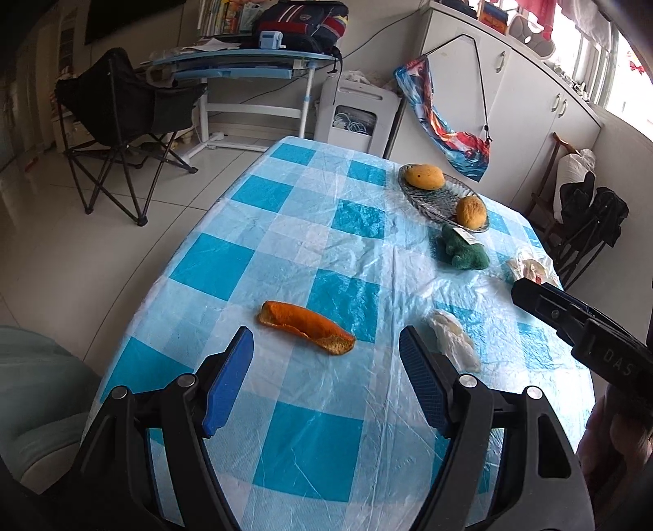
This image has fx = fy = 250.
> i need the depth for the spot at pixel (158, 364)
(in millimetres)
Close to 127 mm.
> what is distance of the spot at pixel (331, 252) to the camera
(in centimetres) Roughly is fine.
22 cm from the camera.
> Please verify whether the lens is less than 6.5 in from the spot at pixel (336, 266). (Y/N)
N
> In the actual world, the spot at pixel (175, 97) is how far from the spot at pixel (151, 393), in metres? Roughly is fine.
My estimate is 0.95 m.
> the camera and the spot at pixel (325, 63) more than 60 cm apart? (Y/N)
Y
